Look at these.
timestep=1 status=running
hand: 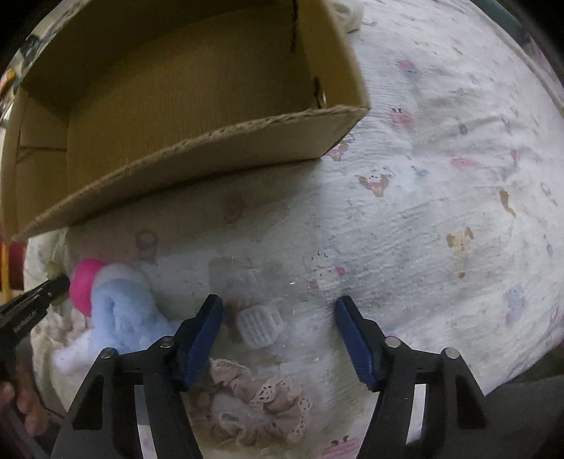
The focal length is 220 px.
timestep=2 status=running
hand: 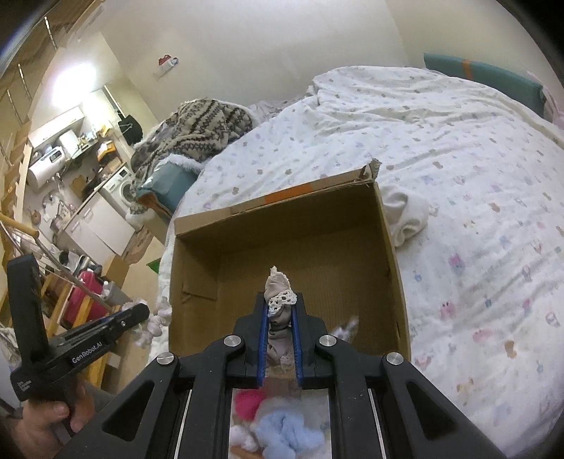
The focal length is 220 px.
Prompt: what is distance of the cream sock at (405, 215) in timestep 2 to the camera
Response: 26.8 cm

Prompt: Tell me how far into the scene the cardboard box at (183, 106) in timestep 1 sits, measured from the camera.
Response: 13.4 cm

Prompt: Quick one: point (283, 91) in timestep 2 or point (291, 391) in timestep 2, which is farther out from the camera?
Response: Point (283, 91) in timestep 2

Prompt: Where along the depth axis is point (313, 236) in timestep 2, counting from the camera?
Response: 31.8 cm

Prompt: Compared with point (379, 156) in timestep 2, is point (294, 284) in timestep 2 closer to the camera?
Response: Yes

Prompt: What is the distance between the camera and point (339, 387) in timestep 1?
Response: 9.7 cm

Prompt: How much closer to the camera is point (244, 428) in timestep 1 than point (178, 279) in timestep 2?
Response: 20.5 cm

